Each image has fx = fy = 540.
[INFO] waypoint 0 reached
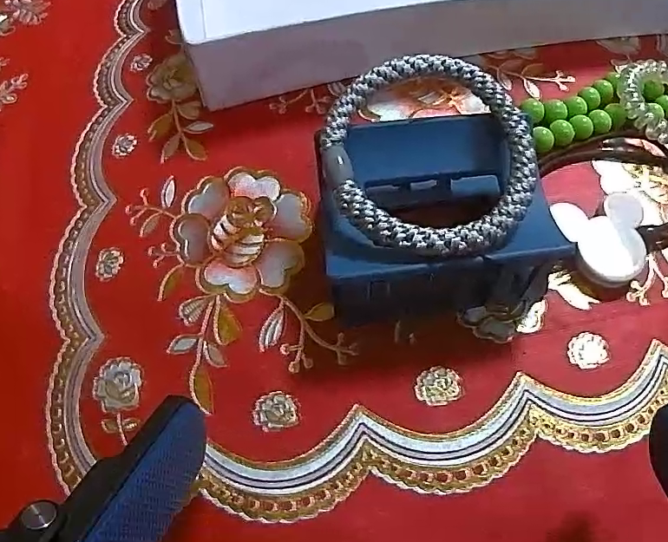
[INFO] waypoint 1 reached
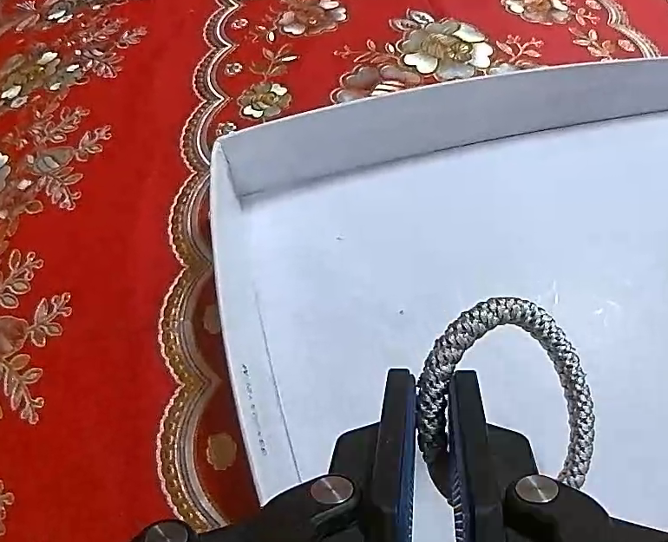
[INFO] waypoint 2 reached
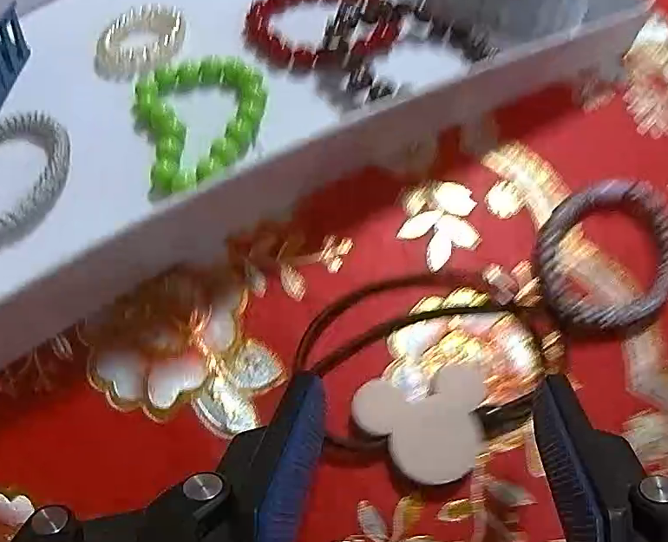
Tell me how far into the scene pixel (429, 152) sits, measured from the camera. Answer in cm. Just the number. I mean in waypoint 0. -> 14.2
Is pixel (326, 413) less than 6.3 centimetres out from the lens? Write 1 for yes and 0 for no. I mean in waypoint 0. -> 0
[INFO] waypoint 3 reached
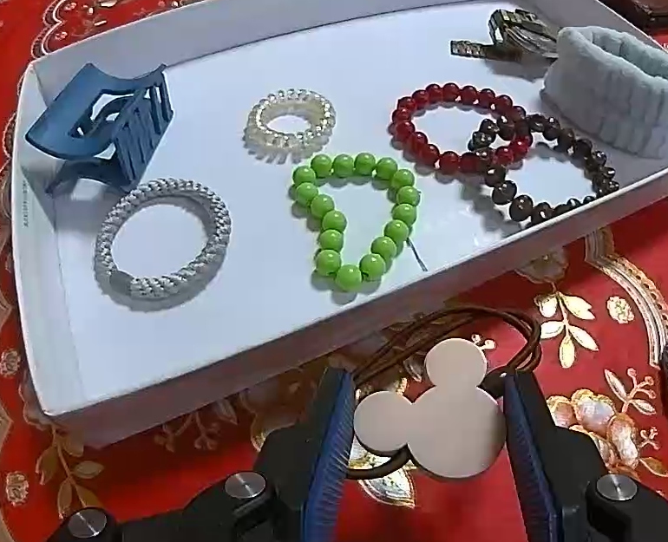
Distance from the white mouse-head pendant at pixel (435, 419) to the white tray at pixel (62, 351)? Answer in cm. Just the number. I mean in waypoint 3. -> 13.4
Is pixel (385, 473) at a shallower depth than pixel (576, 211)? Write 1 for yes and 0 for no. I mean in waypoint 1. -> 1
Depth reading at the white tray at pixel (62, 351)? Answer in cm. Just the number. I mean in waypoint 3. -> 17.3
